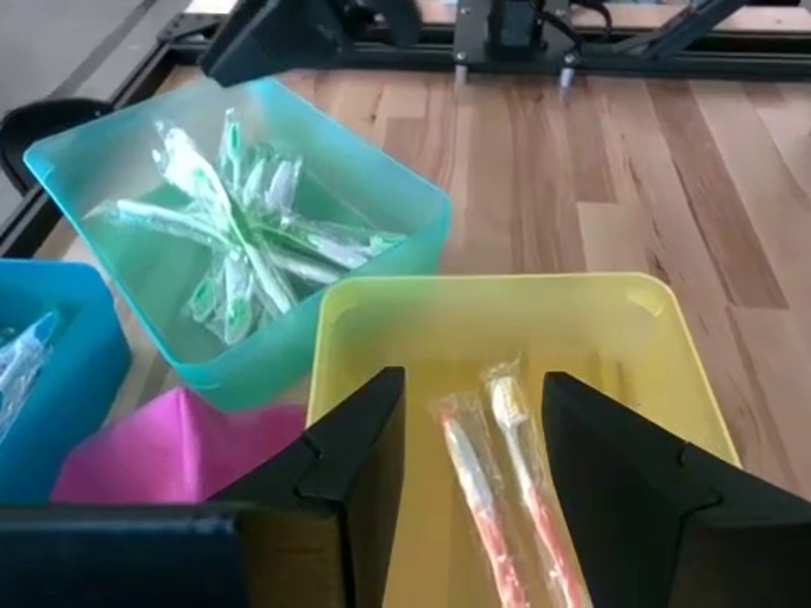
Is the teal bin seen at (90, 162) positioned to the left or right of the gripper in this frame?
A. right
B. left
B. left
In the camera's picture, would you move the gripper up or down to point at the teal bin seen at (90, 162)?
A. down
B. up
B. up
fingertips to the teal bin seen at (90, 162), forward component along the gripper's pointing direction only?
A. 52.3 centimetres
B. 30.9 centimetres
B. 30.9 centimetres
